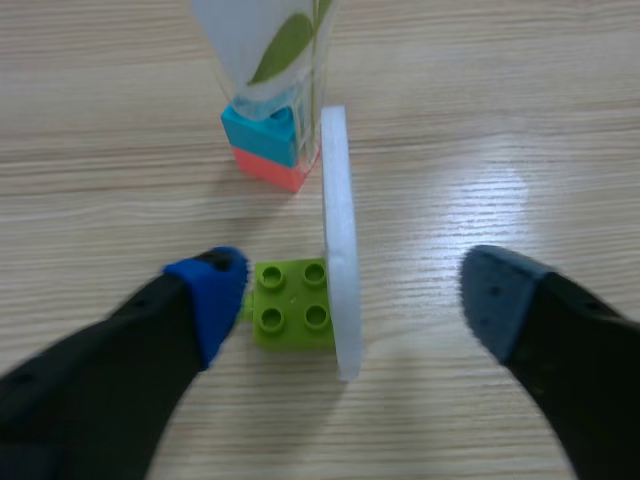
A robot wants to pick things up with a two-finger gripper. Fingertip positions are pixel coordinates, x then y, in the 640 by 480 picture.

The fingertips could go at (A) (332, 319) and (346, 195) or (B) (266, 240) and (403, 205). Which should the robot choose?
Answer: B

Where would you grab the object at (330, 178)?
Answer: [[288, 270], [393, 265]]

